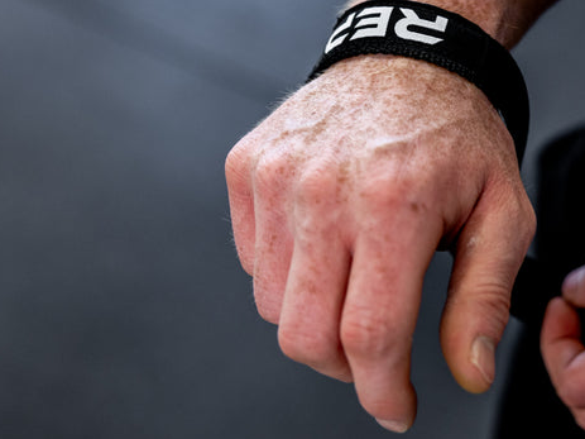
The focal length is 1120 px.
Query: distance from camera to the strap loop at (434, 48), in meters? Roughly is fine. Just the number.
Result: 0.40
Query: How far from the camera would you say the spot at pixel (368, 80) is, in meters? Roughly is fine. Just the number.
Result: 0.39
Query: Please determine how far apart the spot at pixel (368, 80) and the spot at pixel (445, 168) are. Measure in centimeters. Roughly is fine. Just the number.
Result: 5
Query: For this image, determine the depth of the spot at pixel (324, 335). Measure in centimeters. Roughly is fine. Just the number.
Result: 36
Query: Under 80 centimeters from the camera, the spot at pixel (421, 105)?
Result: yes
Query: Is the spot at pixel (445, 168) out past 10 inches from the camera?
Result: yes
